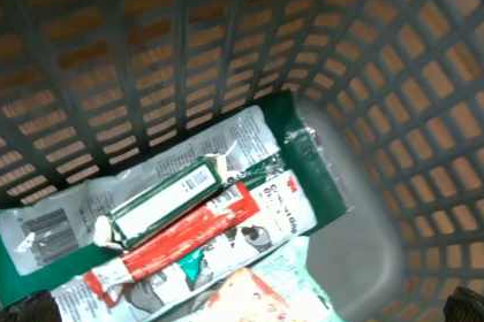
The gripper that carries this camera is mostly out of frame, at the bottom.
From the fingertips, the distance to the white label at pixel (154,209) comes to 21 cm.
For the fingers to point right at the basket at pixel (60,69), the wrist-cam view says move up.
The side of the gripper that the basket at pixel (60,69) is on is the left.
The approach depth from the fingertips to the basket at pixel (60,69) is about 12 cm.
